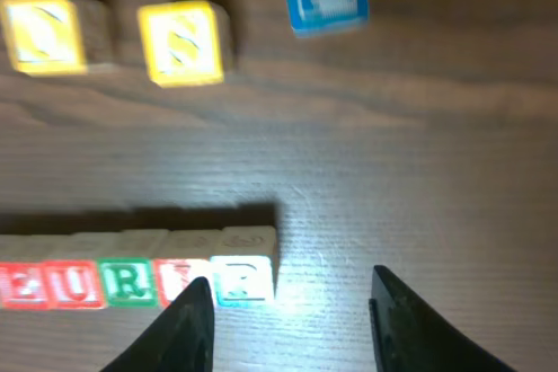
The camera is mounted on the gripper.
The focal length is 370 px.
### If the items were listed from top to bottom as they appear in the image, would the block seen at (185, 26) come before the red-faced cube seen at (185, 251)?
yes

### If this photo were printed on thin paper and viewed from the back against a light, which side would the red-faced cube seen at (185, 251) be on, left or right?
right

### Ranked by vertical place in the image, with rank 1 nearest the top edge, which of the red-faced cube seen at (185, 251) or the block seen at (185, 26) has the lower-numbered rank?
the block

